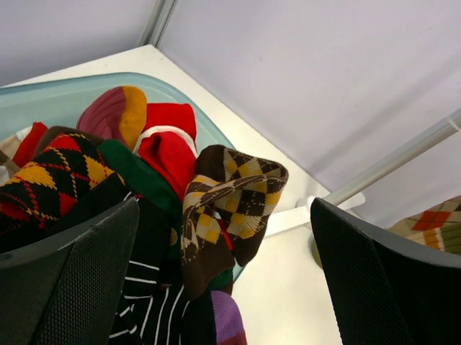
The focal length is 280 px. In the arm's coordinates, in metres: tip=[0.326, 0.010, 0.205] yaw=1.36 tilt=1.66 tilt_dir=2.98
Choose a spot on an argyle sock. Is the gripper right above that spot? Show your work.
Argyle sock: at (238, 185)
Going straight down, the gripper lands at: (177, 257)
Error right in the picture ~ 0.028 m
Error up in the picture ~ 0.054 m
Picture right, in the arm's axes = (cos(yaw), sin(yaw)) = (cos(1.36), sin(1.36)) = (0.209, 0.978)
Picture up, in the arm's axes = (-sin(yaw), cos(yaw)) = (-0.978, 0.209)
Move = error right * picture right + error up * picture up = 0.028 * (0.209, 0.978) + 0.054 * (-0.978, 0.209) = (-0.047, 0.039) m
New position = tip + move = (0.326, 0.010) + (-0.047, 0.039) = (0.279, 0.049) m
Distance to move = sqrt((-0.047)**2 + 0.039**2) = 0.061 m
Lined up (within 0.02 m)? 0.061 >= 0.02, so no
